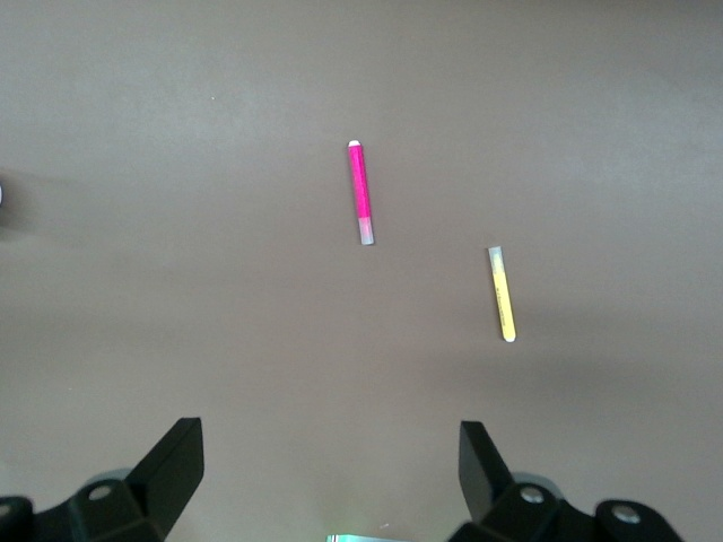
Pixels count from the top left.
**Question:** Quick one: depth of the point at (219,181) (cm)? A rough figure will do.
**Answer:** 57 centimetres, roughly.

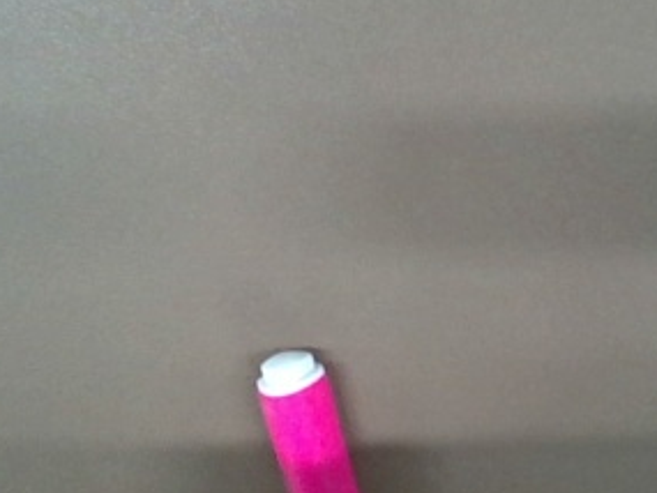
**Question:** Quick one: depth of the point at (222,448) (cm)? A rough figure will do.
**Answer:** 21 centimetres, roughly.

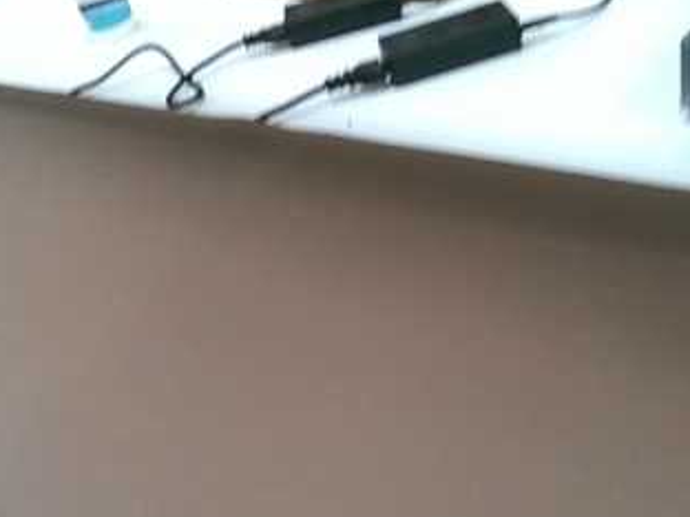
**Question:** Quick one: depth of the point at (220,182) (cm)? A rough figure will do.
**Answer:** 64 centimetres, roughly.

